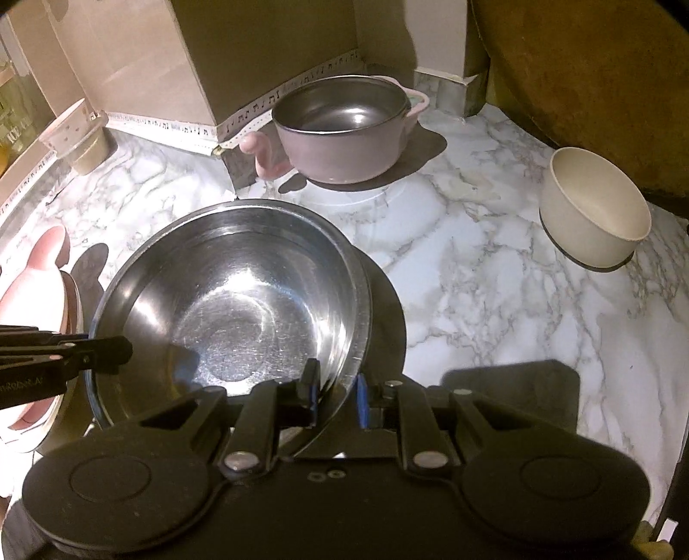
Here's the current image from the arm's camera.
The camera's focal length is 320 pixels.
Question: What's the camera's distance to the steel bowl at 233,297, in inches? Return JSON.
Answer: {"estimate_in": 8}

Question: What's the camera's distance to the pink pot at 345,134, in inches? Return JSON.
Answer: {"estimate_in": 9}

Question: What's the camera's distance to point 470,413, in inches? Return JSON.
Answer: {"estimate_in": 3}

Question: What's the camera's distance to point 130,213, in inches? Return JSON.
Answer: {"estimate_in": 13}

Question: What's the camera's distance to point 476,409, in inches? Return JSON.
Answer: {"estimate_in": 3}

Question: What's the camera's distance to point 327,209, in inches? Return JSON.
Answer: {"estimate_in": 11}

